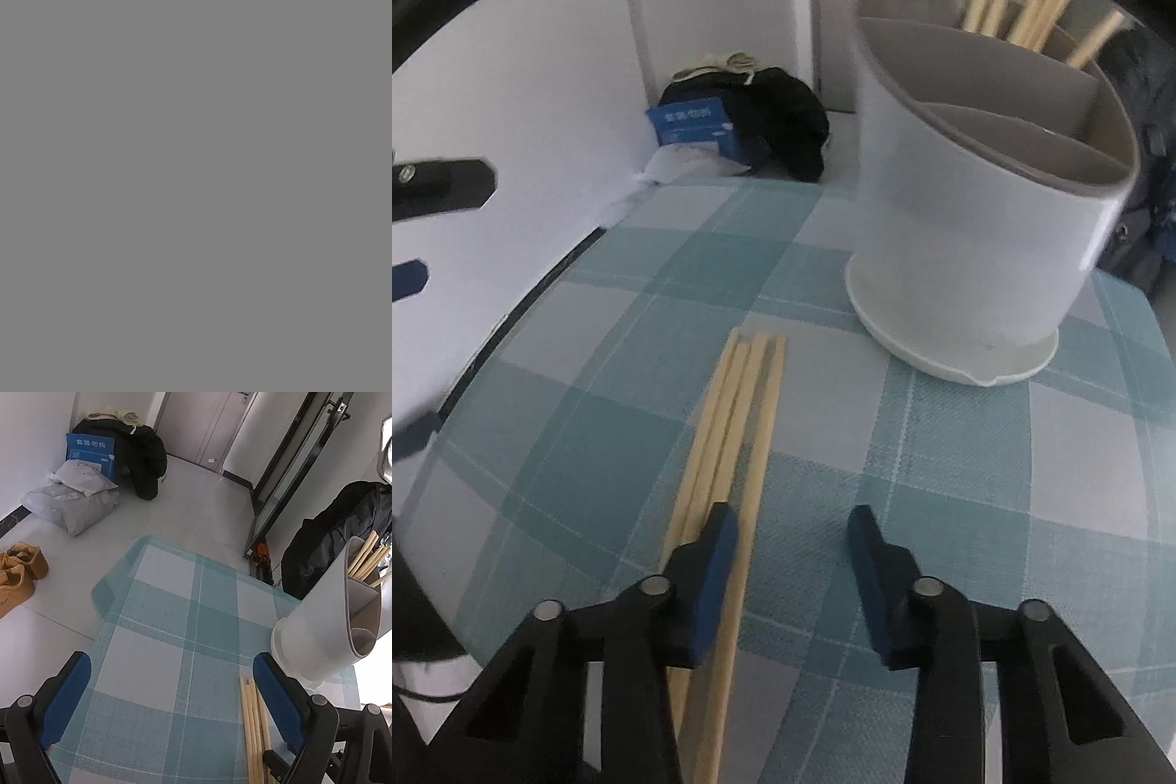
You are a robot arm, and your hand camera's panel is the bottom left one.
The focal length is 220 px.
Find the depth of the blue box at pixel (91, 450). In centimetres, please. Roughly 87.6 cm.
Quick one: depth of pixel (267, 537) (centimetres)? Roughly 132.7 cm.
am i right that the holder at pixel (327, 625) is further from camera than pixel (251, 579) Nope.
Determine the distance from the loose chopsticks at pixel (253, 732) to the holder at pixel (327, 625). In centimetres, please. Roughly 13.4 cm.
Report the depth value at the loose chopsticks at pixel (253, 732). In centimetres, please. Roughly 19.0 cm.
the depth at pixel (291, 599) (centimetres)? Roughly 38.4 cm.
